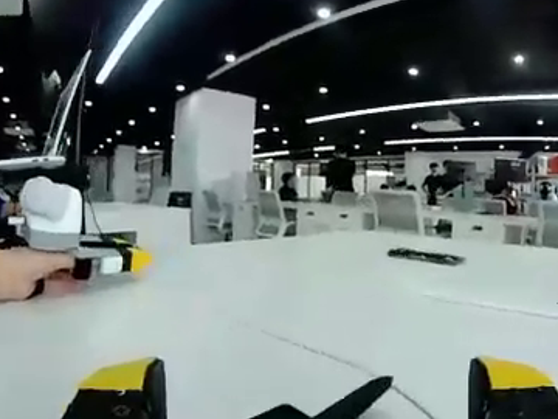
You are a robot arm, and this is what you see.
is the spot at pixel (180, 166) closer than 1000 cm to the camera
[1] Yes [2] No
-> 1
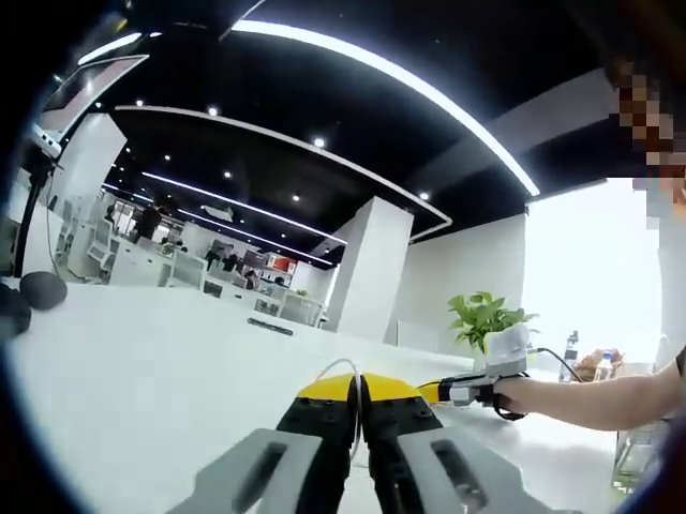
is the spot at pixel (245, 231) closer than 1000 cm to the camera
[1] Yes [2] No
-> 1
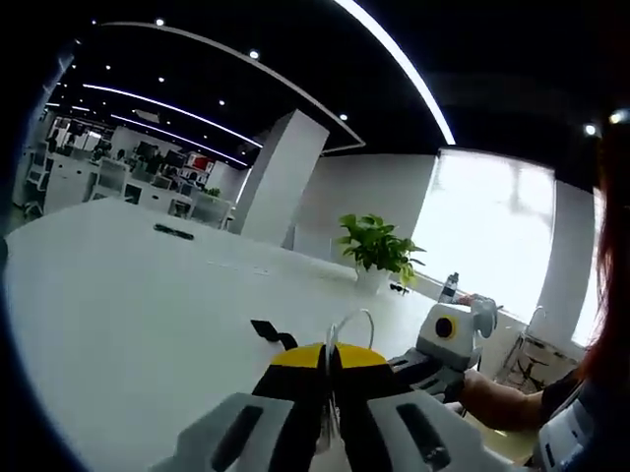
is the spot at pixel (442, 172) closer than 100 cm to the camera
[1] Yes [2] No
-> 2
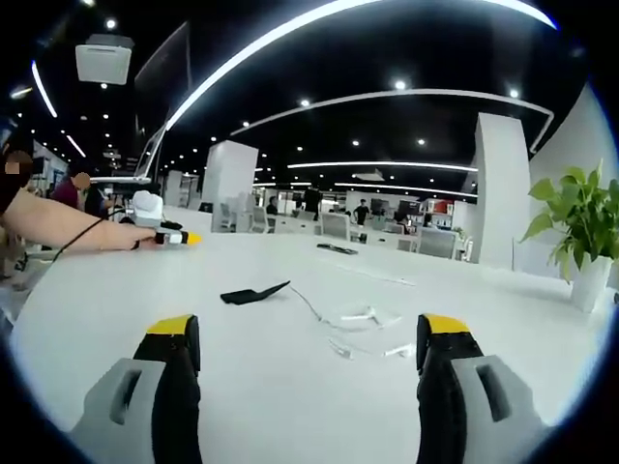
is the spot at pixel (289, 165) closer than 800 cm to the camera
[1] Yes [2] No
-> 1
